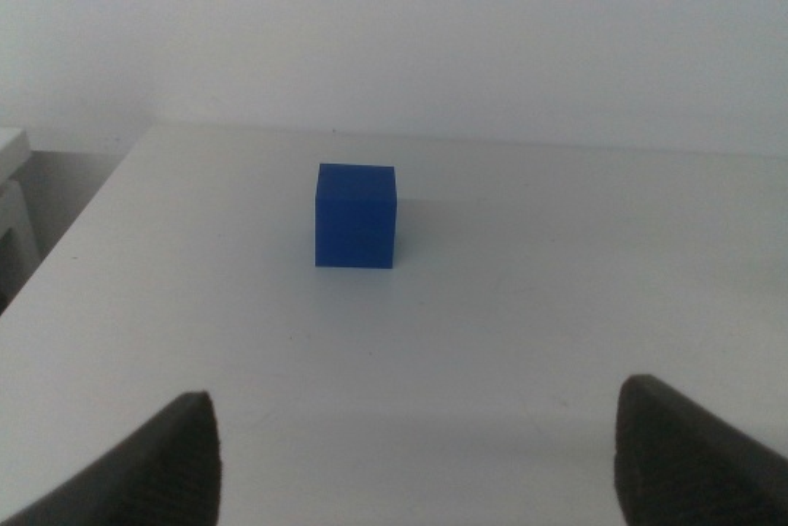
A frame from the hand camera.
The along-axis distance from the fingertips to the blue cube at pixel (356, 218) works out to 29.6cm.
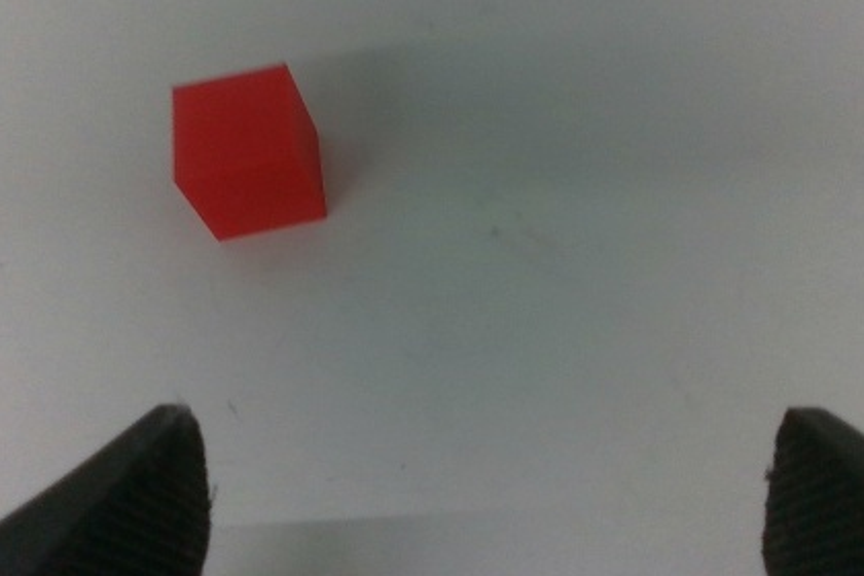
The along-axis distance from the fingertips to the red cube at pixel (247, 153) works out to 25.3cm.
